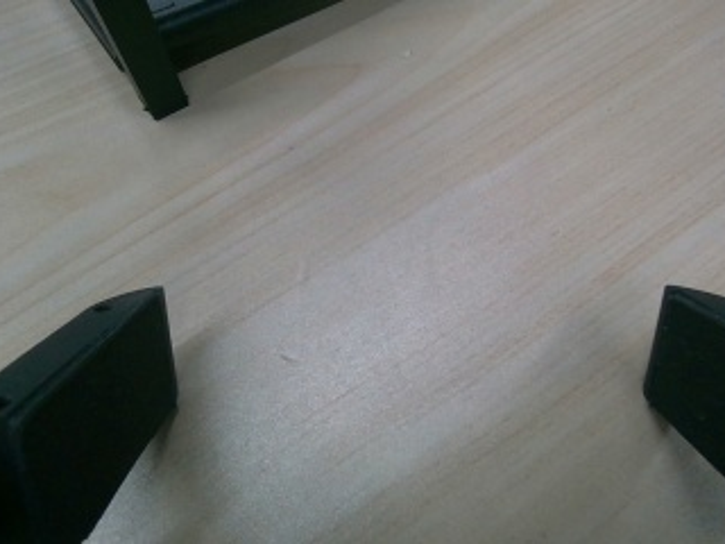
How much distance separates the camera from point x=252, y=363? Answer: I'd say 12.4 cm.
what is distance of the rack at pixel x=152, y=80 to the camera Answer: That's 14.9 cm.
As seen in the photo, which lies farther from the camera: point x=599, y=298 or point x=277, y=515? Answer: point x=599, y=298
How far away from the viewer does point x=429, y=236 sit? Answer: Its depth is about 14.1 cm.
